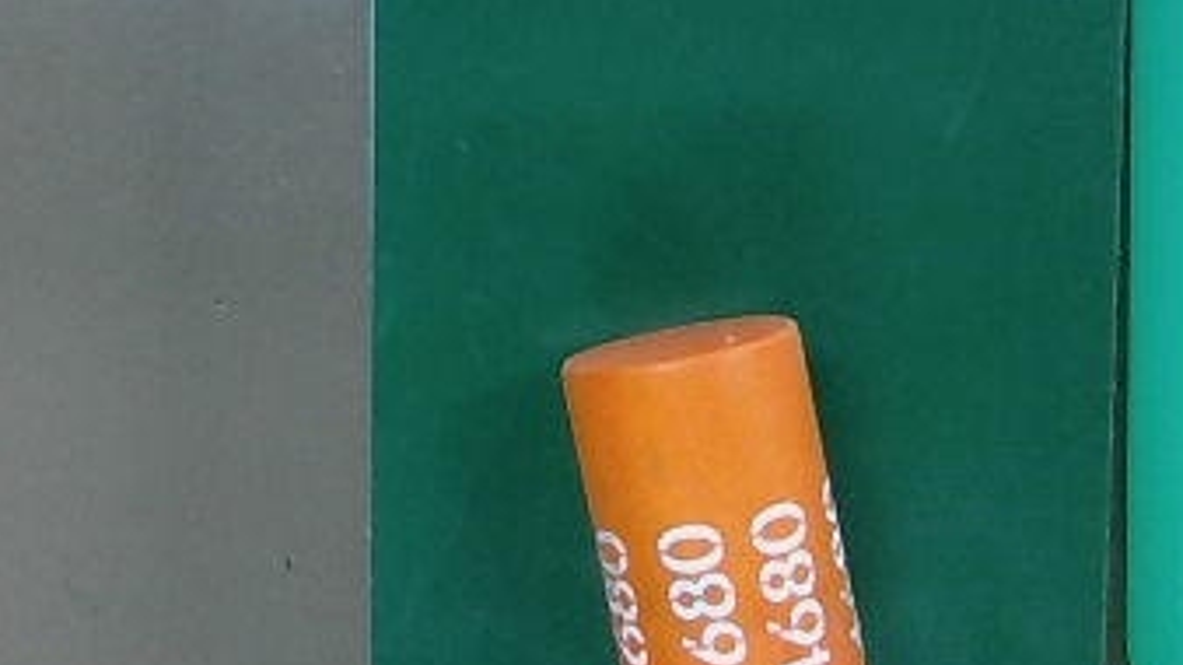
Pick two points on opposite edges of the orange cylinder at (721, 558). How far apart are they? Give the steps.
Actual size ≈ 4.6 cm
Opposite edges: (603, 583), (839, 535)
Size in the image = √((839 - 603)² + (583 - 535)²) = 241 px
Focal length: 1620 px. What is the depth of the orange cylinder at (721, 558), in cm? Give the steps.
Distance = focal length × actual size / size in the image = 1620 × 4.6 / 241 = 30.9 cm
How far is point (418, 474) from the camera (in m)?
0.33
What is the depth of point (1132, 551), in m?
0.37
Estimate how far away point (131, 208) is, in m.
0.40
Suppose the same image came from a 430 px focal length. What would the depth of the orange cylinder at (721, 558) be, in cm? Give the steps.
Distance = focal length × actual size / size in the image = 430 × 4.6 / 241 = 8.2 cm
